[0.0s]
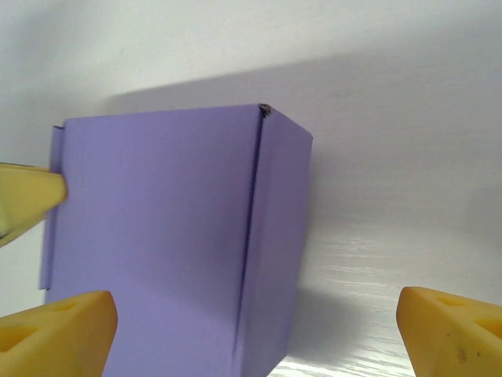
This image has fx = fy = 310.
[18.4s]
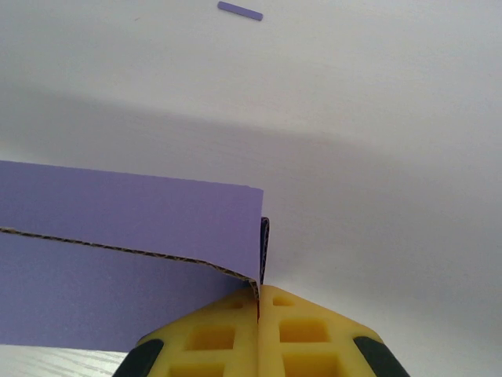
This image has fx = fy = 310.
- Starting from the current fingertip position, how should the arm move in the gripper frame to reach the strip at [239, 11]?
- left: 0.5 inches, then up: 3.6 inches, then forward: 7.8 inches
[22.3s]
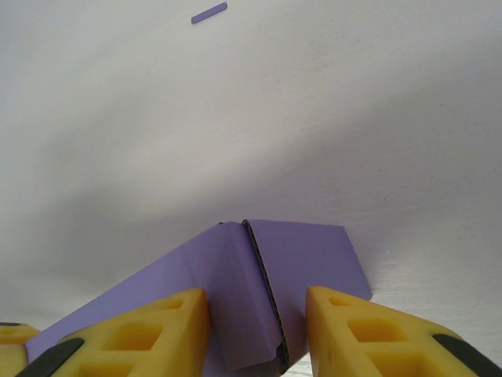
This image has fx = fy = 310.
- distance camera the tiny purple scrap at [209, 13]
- 9.5 inches
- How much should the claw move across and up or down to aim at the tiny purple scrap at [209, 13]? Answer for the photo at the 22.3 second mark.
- left: 1.4 inches, then up: 3.6 inches
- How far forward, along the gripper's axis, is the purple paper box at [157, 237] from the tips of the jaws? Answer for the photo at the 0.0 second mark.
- 1.5 inches
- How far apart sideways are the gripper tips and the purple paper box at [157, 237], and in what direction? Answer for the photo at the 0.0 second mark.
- left: 1.6 inches
